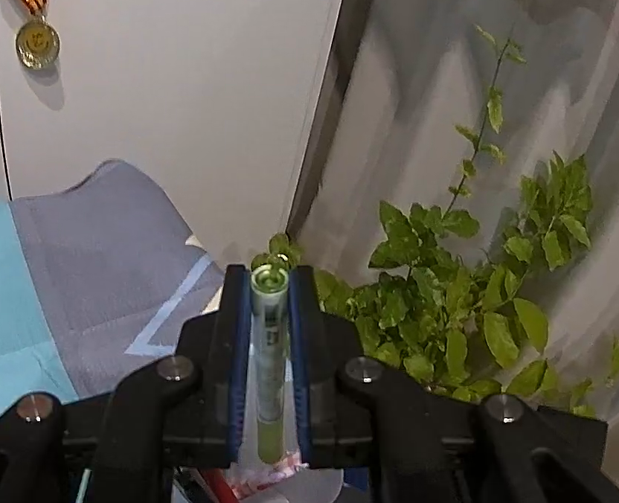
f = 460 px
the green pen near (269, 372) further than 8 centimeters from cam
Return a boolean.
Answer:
True
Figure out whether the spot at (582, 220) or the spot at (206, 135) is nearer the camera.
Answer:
spot at (582, 220)
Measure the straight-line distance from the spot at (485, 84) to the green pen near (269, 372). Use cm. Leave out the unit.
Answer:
61.7
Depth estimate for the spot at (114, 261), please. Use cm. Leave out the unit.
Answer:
37.5
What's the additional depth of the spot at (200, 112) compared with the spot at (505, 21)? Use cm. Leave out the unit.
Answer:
12.1
